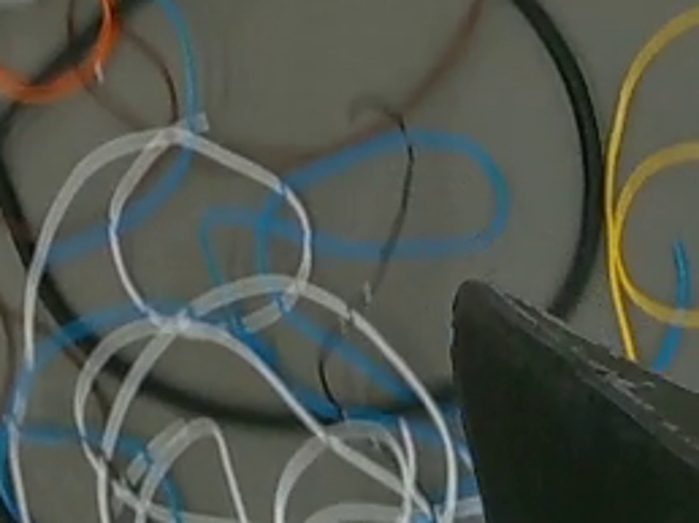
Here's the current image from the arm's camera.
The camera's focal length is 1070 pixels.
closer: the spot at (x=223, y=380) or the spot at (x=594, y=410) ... the spot at (x=594, y=410)
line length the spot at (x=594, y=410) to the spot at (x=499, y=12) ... 310 mm
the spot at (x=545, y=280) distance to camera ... 383 mm
